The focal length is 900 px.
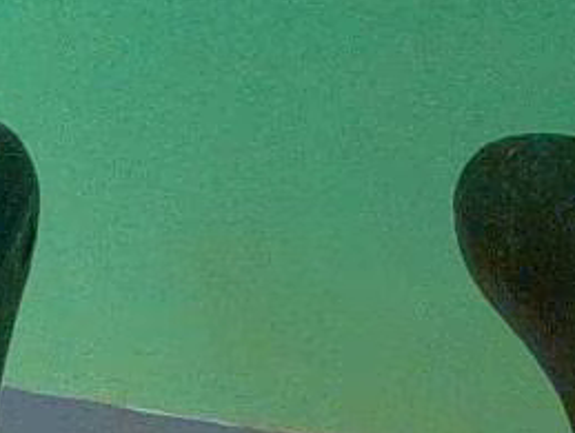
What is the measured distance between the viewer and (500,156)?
0.097 meters

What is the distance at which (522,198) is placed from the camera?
0.092 m

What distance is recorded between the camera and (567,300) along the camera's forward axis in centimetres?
8.6

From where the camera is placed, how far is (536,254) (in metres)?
0.090

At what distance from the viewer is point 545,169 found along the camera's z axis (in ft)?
0.297

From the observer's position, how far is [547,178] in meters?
0.090

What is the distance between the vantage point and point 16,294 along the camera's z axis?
0.299 feet

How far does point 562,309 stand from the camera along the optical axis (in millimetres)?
87
